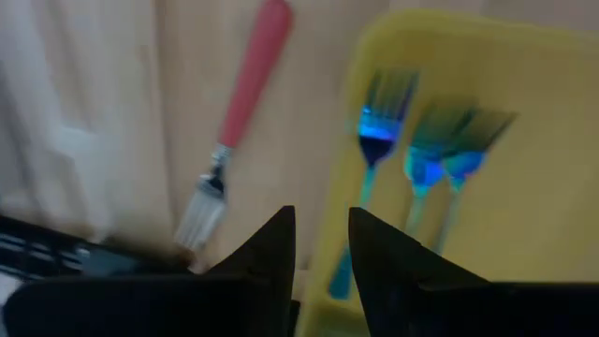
is point (173, 265) further away than 7.6 inches from cam
Options: No | Yes
Yes
At what distance from the camera does point (60, 271) appear?
Options: 20.1 inches | 7.6 inches | 12.4 inches
12.4 inches
Compare the depth of point (75, 58) and point (469, 114); which is closer to the camera?
Options: point (75, 58) | point (469, 114)
point (469, 114)
What is the distance between point (241, 249) and point (469, 114), measured point to point?
Options: 6.6 inches | 4.5 inches
6.6 inches
Camera-to-point (577, 181) range?
Options: 0.7 inches | 3.4 inches | 1.6 inches | 7.3 inches
7.3 inches
